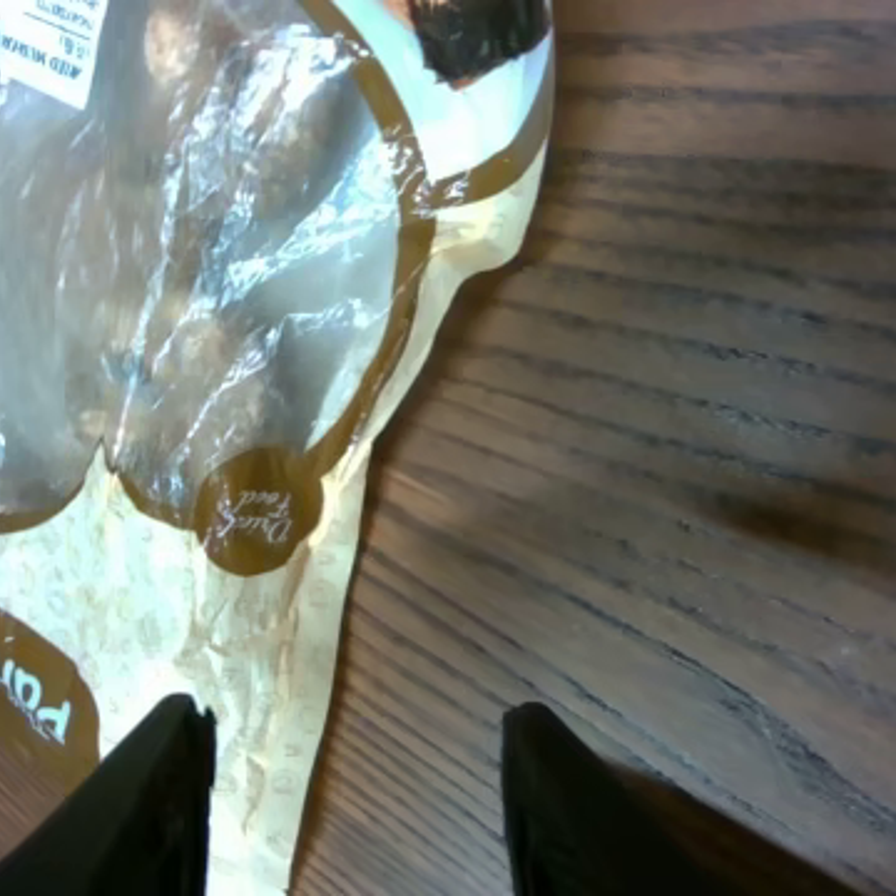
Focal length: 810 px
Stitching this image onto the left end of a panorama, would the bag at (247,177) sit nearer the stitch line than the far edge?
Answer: No.
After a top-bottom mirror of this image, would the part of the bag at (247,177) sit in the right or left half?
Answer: Left.
